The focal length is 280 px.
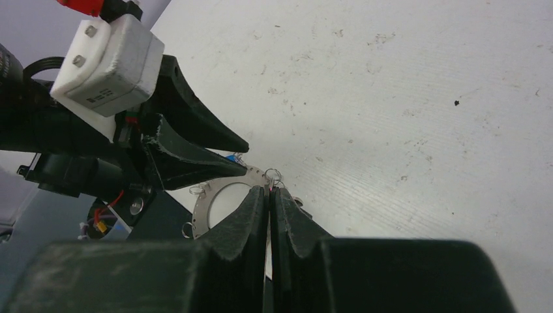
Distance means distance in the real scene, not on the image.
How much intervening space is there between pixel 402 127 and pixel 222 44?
0.387 m

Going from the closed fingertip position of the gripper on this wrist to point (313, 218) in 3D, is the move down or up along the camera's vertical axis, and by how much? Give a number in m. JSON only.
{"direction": "down", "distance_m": 0.056}

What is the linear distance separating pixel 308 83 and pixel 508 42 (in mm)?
240

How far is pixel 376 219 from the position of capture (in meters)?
0.308

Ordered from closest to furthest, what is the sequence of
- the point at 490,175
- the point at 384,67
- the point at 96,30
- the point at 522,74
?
the point at 96,30 → the point at 490,175 → the point at 522,74 → the point at 384,67

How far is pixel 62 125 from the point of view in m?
0.198

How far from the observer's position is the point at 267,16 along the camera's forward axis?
20.73 inches

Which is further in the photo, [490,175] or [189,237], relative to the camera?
[189,237]

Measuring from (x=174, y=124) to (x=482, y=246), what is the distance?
0.301m

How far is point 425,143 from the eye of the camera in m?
0.315

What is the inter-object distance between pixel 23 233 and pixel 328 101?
0.706 m

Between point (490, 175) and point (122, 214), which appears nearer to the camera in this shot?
point (490, 175)

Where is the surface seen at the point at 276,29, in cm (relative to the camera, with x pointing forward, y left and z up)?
(50.2, -0.3, 22.6)

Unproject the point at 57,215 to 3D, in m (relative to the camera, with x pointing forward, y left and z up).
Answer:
(0.581, 0.450, -0.124)

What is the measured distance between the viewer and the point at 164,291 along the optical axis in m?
0.031

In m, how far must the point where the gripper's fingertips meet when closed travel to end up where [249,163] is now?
0.267

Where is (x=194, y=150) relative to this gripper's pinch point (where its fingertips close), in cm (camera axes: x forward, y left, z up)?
(7.7, 6.1, 2.3)

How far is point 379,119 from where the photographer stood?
0.351 m

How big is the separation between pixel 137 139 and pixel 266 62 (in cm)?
33.0

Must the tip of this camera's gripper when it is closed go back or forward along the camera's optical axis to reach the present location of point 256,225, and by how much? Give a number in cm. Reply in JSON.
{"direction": "back", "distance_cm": 5.5}

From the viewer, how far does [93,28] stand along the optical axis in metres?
0.139

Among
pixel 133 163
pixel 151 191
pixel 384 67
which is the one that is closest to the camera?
pixel 133 163

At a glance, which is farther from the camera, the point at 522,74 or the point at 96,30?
the point at 522,74

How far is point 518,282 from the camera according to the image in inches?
9.40

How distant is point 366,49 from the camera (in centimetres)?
39.9

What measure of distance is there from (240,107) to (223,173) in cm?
22.0

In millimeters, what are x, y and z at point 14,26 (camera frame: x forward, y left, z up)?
(546, 506, 253)
